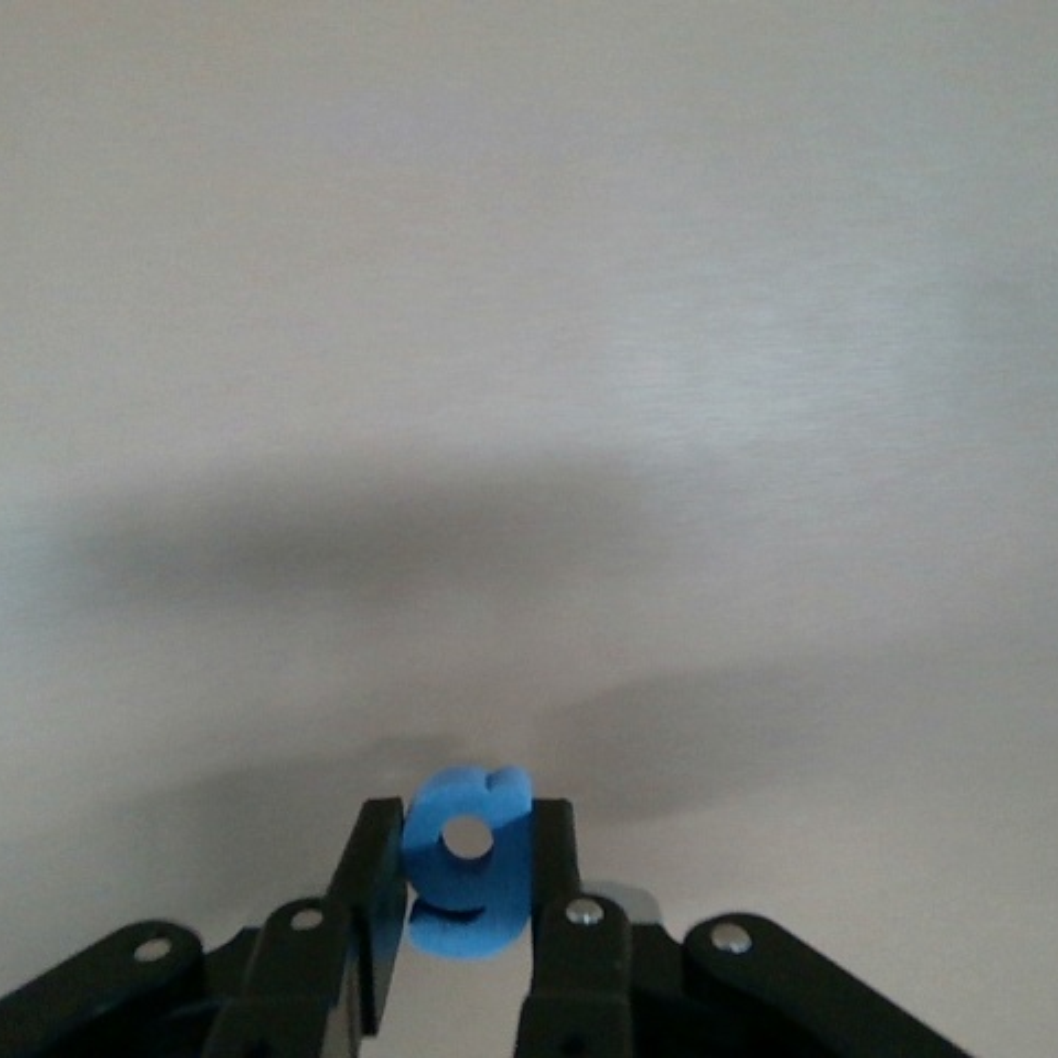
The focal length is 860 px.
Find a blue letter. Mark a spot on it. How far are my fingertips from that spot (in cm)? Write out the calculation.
Where the fingertips would meet: at (466, 843), depth ≈ 16.4 cm
Blue letter: at (466, 865), depth ≈ 14.3 cm
Ahead = object depth - fingertip depth = 14.3 - 16.4 = -2.1 cm
Right of the fingertips ≈ 0.1 cm
Down from the fingertips ≈ -0.4 cm
Total distance = sqrt(ahead^2 + right^2 + down^2) = sqrt((-2.1)^2 + 0.1^2 + (-0.4)^2) = 2.1 cm
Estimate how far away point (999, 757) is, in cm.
19.0
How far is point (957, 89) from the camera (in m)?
0.176
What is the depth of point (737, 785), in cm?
19.1
